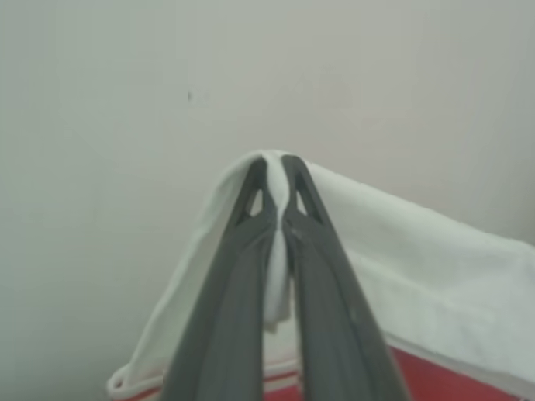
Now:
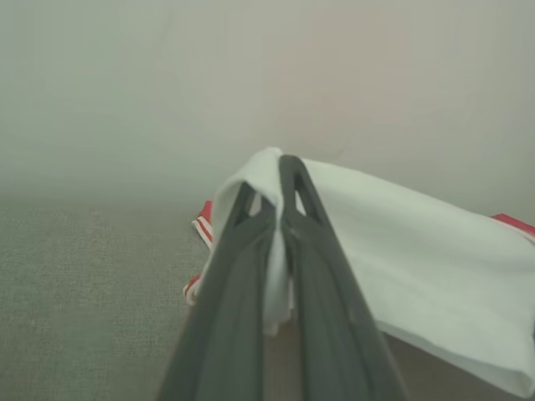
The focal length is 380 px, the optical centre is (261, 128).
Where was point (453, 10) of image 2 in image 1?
[409, 99]
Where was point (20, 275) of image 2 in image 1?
out of view
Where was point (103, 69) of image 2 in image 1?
[35, 225]
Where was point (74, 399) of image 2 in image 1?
out of view
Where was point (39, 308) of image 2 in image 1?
out of view
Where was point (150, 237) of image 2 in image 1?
out of view
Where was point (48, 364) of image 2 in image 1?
out of view
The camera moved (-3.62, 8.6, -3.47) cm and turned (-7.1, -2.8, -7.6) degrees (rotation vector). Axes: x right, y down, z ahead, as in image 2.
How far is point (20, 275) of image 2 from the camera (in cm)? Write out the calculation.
Match in image 1: out of view, so can't triangulate
Depth ≈ 26.9 cm
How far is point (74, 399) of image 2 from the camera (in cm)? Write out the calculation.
Match in image 1: out of view, so can't triangulate
Depth ≈ 19.9 cm
